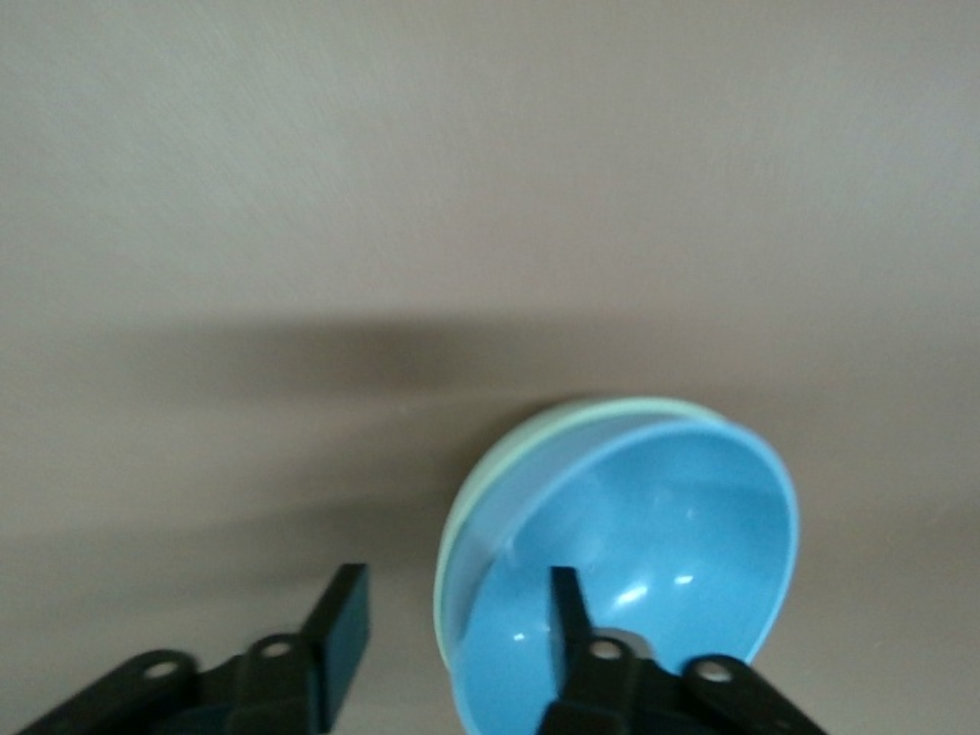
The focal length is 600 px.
What would it take, sideways and vertically, for the arm to point at the green bowl seen at 613,409?
(a) right by 5.4 centimeters / down by 4.4 centimeters (b) left by 5.4 centimeters / up by 4.4 centimeters (c) right by 5.4 centimeters / up by 4.4 centimeters (d) left by 5.4 centimeters / down by 4.4 centimeters
Answer: (c)
How far is the green bowl seen at 613,409 beyond where the jaws currently end, along the gripper axis?
(a) 1.9 centimeters (b) 1.0 centimeters (c) 3.4 centimeters (d) 6.0 centimeters
Answer: (d)
The blue bowl seen at 659,536 is to the right of the end effector, true?
(a) No (b) Yes
Answer: (b)
How far ahead of the fingertips is the blue bowl seen at 659,536, measured along the gripper's pointing direction?
(a) 7.7 centimeters (b) 4.2 centimeters
Answer: (a)
